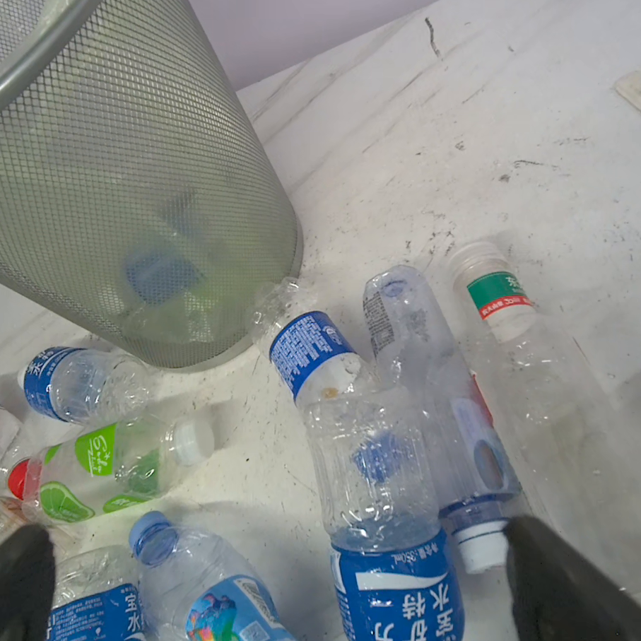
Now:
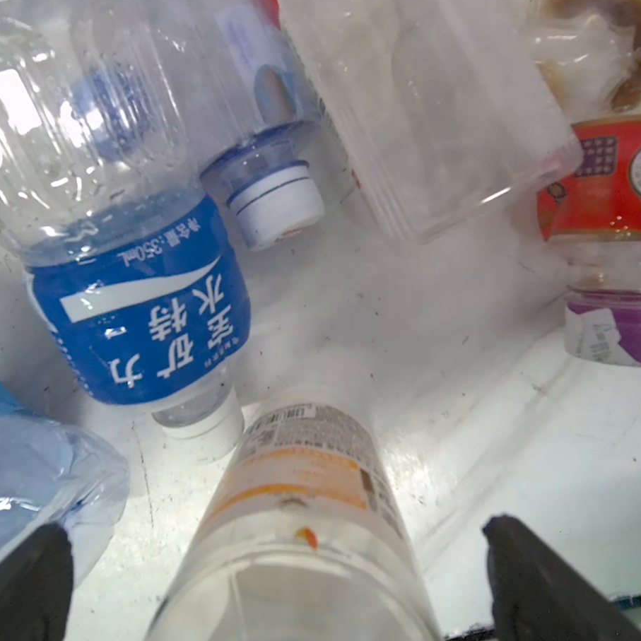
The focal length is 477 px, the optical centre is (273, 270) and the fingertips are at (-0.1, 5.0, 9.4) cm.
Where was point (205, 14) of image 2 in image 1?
[445, 399]
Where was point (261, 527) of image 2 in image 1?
out of view
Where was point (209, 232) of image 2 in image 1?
[442, 554]
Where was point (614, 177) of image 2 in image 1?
out of view
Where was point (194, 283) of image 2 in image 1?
[431, 585]
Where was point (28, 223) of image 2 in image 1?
[349, 525]
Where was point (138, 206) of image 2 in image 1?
[406, 529]
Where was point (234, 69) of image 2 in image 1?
[464, 451]
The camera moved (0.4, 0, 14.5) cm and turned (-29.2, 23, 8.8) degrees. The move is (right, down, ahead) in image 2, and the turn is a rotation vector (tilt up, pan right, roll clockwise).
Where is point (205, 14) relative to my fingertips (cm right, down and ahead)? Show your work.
In image 1: (445, 399)
Lens distortion: small, but non-square pixels can throw off triangulation
Depth by eye ≈ 15.8 cm
Right of the camera ≈ -2.3 cm
Down from the camera ≈ -8.0 cm
From the fingertips = (right, down, depth) - fingertips = (-2.3, -8.0, 15.8) - (-0.1, 5.0, 9.4) = (-2.2, -13.0, 6.4) cm
Between the fingers? no
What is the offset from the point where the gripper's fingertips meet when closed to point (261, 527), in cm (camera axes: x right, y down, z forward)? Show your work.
In image 1: out of view, so can't triangulate
Depth by eye ≈ 9.3 cm
Right of the camera ≈ -0.2 cm
Down from the camera ≈ 4.7 cm
From the fingertips = (right, down, depth) - fingertips = (-0.2, 4.7, 9.3) - (-0.1, 5.0, 9.4) = (-0.1, -0.3, -0.1) cm
Between the fingers? yes
